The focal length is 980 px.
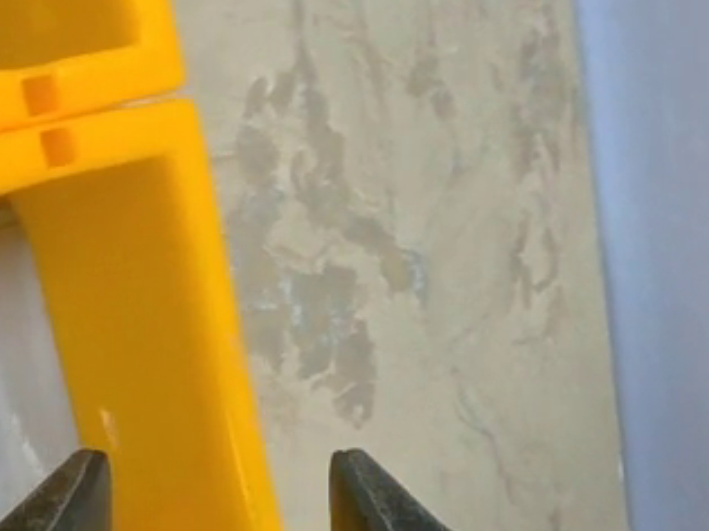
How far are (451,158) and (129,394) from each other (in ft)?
0.682

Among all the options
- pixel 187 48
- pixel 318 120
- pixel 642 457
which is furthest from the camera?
pixel 642 457

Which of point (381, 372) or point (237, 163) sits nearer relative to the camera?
point (237, 163)

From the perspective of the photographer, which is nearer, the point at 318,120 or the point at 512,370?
the point at 318,120

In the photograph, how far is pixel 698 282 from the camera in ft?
1.644

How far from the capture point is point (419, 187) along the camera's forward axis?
0.380 m

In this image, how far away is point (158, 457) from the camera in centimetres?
22.0

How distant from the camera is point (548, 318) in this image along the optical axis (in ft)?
1.474

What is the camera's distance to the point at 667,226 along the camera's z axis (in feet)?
1.661

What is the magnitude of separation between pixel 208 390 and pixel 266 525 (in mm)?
34

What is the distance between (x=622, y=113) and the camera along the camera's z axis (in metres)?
0.506

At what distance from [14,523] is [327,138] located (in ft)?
0.821

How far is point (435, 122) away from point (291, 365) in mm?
118

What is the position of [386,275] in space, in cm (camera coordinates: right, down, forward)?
(1.0, 0.4, 36.5)

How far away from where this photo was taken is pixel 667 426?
521 millimetres

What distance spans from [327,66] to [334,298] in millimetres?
79

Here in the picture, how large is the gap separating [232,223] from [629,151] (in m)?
0.265

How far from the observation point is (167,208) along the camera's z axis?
19.5 centimetres

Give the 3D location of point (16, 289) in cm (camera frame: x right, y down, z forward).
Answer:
(-8.2, 0.6, 23.1)

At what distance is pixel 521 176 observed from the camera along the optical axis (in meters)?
0.433

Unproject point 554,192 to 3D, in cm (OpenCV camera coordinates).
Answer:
(8.7, -3.1, 45.4)

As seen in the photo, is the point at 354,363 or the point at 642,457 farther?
the point at 642,457

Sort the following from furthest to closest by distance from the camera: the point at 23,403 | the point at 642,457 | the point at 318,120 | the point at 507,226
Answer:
the point at 642,457 → the point at 507,226 → the point at 318,120 → the point at 23,403
